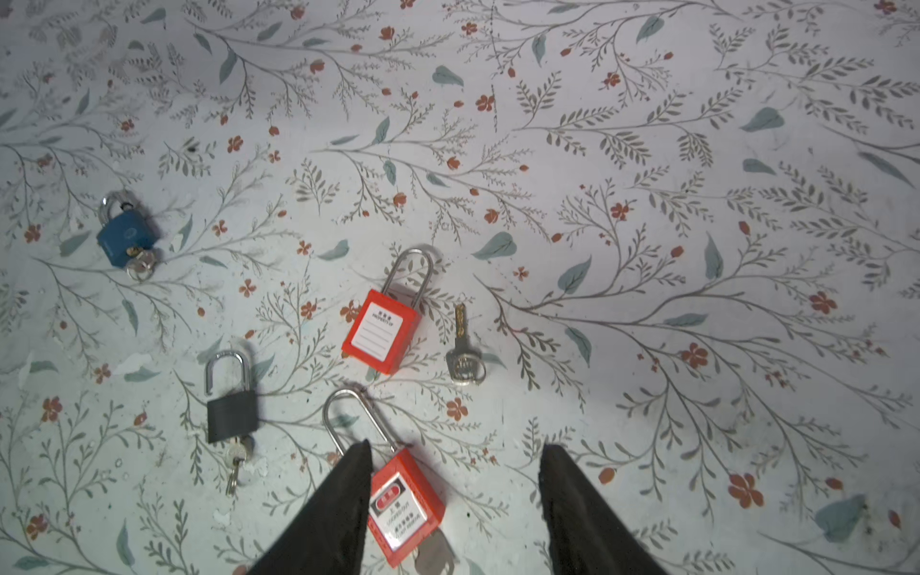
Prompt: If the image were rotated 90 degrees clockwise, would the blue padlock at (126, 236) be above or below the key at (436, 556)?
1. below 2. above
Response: 2

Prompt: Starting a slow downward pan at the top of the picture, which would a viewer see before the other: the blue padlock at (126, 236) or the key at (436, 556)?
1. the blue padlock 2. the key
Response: 1

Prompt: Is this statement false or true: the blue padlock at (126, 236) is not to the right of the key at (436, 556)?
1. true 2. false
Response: 1

